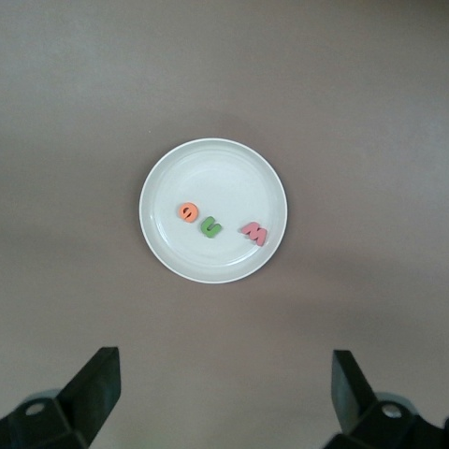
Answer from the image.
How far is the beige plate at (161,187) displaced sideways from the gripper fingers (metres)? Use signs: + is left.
+0.110
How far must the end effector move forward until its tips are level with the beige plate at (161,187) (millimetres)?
339
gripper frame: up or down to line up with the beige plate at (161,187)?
up
